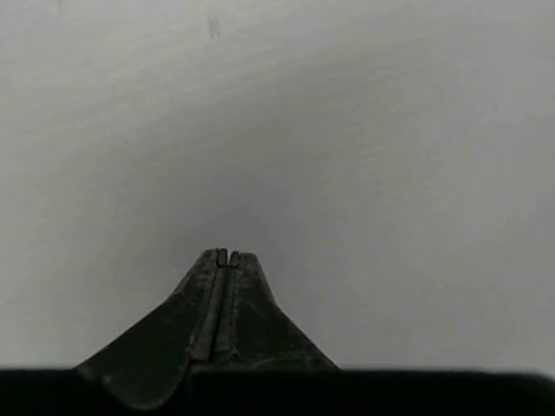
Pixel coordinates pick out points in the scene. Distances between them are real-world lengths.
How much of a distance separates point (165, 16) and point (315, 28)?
48mm

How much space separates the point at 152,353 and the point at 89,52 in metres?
0.14

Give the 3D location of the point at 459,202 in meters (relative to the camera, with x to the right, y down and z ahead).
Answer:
(0.064, -0.002, 0.228)

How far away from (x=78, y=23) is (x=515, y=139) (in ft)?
0.50

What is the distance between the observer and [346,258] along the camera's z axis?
0.758 feet

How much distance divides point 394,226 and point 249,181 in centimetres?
5.5

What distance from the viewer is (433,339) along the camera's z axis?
0.807ft

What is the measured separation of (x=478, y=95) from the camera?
0.21 m

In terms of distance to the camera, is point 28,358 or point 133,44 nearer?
point 133,44

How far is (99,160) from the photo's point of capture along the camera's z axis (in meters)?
0.21

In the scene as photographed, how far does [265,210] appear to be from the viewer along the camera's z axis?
0.729 feet

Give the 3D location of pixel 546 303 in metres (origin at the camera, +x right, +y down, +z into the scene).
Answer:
(0.102, 0.036, 0.245)

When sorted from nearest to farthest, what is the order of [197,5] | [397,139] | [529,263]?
1. [197,5]
2. [397,139]
3. [529,263]

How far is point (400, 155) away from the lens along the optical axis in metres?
0.22

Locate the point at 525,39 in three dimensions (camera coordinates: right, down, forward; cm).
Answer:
(8.2, -5.6, 21.0)

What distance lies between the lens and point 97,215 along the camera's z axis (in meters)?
0.22

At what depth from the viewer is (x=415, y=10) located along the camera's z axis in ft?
0.67

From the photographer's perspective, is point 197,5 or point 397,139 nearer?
point 197,5

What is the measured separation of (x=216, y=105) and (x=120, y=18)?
0.135 feet

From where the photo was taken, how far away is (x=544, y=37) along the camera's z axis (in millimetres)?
211

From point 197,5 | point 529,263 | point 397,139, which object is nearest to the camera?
point 197,5

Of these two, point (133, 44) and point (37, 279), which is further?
point (37, 279)

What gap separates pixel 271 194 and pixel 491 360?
112 millimetres
